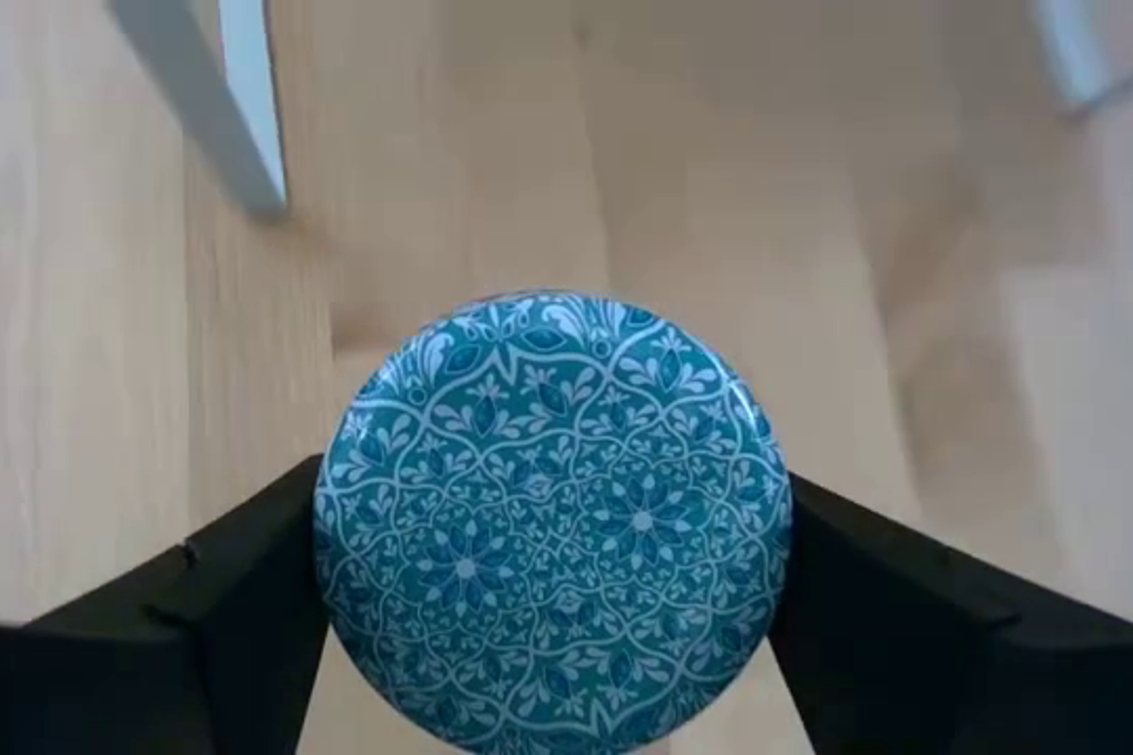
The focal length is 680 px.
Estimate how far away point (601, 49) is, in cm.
24.9
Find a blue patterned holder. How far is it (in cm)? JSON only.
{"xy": [552, 521], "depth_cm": 8.2}
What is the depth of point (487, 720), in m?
0.084
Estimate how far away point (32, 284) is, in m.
0.222
